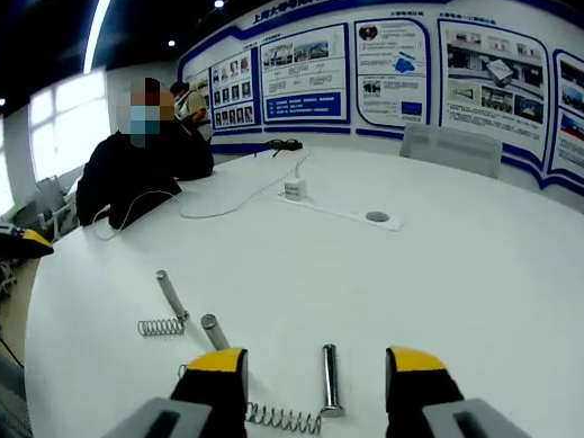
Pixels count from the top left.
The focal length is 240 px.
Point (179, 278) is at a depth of 27.4 centimeters.
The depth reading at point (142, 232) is 41.3 centimeters.
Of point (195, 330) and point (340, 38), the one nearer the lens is point (195, 330).
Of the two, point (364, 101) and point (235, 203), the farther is point (364, 101).
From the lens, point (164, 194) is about 58.0 centimeters away.
